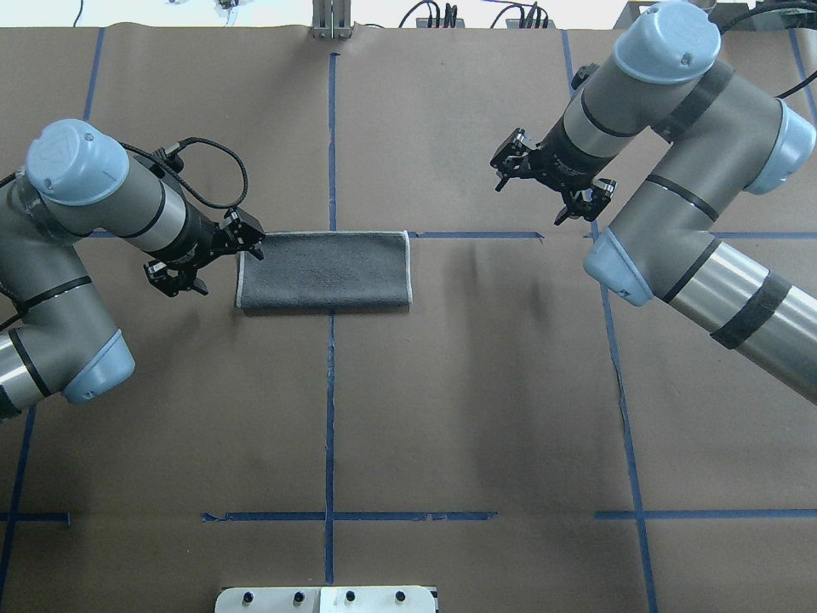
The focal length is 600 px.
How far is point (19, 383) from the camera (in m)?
0.554
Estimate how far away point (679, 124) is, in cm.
54.8
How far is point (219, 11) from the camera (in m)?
1.193
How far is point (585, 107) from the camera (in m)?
0.608
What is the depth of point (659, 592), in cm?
73.1
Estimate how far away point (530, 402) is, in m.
0.814
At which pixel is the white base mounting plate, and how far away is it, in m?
(277, 598), 0.706 m
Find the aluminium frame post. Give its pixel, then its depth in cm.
(331, 19), 99.0 cm
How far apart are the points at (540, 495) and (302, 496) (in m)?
0.307
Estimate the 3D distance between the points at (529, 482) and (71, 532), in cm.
58.3
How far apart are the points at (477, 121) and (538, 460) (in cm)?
54.2
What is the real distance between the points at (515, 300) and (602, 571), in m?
0.366
